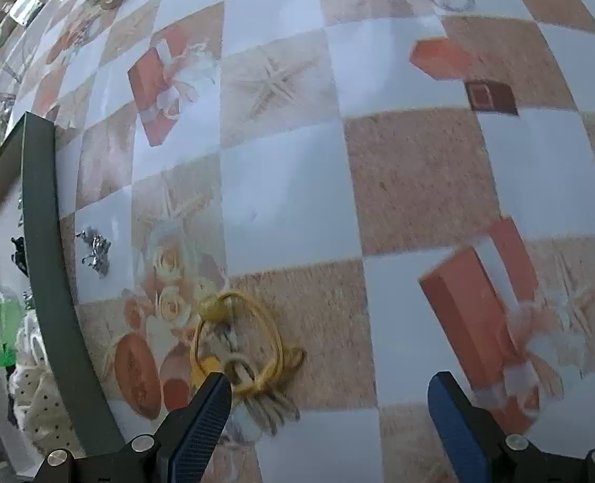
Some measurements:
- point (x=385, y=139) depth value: 0.140 m
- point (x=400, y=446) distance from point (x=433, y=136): 0.143 m
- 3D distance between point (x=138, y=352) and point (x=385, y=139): 0.174 m
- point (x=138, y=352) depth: 0.166 m
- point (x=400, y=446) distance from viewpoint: 0.120 m
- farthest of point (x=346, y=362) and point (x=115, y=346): Point (x=115, y=346)
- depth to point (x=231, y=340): 0.149 m
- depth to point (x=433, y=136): 0.134 m
